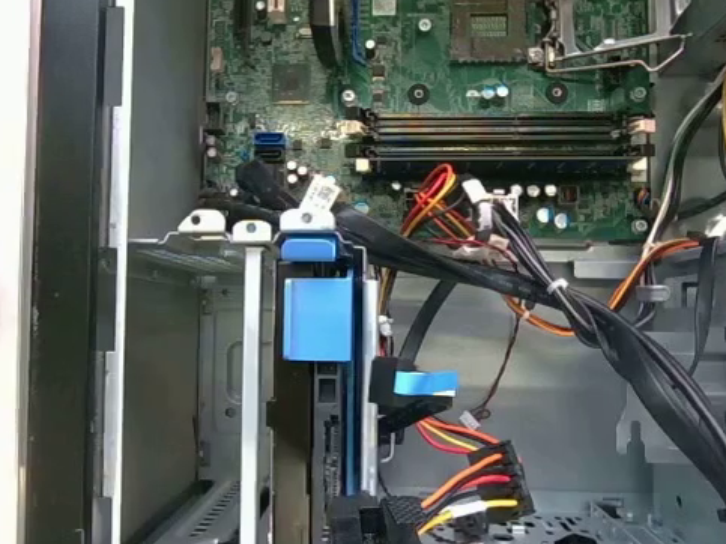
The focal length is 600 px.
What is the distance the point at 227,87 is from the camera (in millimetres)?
340

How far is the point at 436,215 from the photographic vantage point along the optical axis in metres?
0.27

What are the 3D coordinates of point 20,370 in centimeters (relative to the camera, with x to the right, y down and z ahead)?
(-21.1, 6.0, 35.2)

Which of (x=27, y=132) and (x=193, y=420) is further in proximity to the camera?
(x=27, y=132)

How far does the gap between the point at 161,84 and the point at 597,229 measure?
0.23 m

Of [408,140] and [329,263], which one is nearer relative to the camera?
[329,263]

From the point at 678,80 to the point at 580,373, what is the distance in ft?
0.57

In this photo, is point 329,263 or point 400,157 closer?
point 329,263

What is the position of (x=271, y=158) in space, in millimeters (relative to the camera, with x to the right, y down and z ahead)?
(-51, -63, 332)

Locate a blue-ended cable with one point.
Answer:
(415, 383)

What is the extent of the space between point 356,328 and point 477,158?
0.15 metres

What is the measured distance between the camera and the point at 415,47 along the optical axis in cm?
34.0

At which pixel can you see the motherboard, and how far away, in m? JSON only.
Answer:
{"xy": [457, 63], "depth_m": 0.338}

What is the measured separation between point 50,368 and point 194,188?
159mm

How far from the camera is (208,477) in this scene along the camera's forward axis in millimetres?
338

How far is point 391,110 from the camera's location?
1.107 ft

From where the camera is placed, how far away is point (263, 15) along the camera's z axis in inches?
13.36

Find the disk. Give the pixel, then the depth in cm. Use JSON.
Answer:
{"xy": [317, 319], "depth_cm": 18.8}

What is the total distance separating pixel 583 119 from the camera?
328 mm

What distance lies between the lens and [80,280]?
17.4 cm
